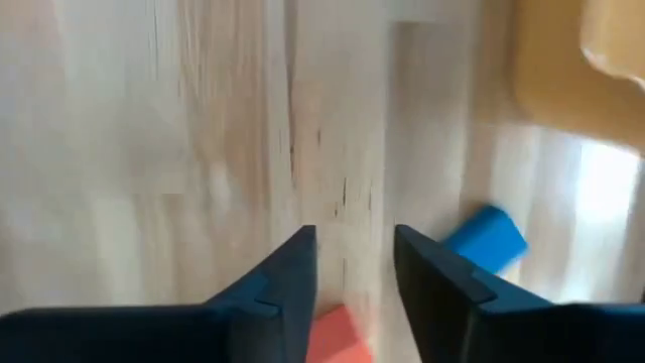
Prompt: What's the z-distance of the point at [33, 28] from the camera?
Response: 123 millimetres

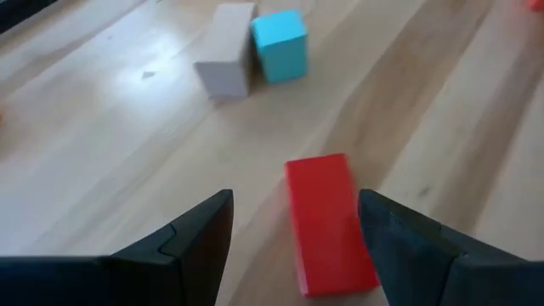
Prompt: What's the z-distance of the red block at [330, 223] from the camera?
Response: 120 millimetres

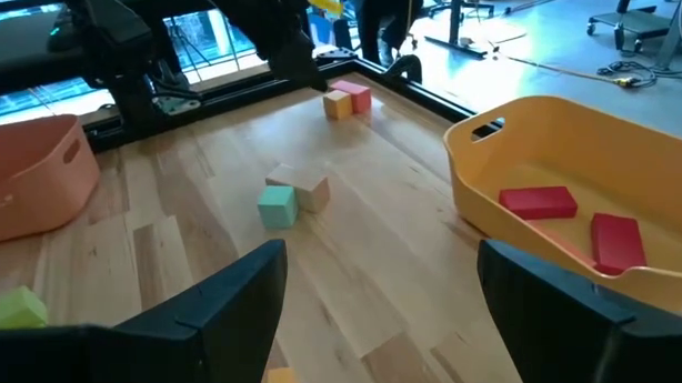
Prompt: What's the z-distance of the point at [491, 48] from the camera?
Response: 2953 millimetres

